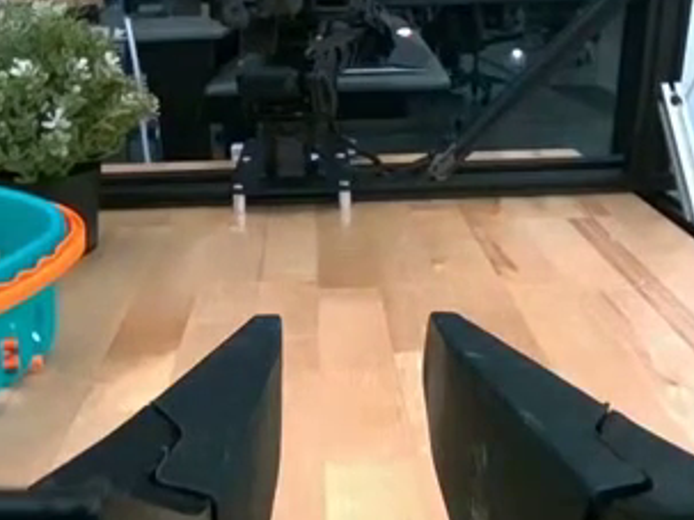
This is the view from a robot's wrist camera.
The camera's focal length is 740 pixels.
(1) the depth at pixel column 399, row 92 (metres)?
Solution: 1.061 m
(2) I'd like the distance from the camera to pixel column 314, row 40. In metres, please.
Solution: 0.696 m
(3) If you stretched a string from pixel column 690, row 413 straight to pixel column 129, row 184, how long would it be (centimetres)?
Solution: 57.2 cm
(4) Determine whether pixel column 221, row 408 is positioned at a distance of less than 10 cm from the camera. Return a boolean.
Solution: true
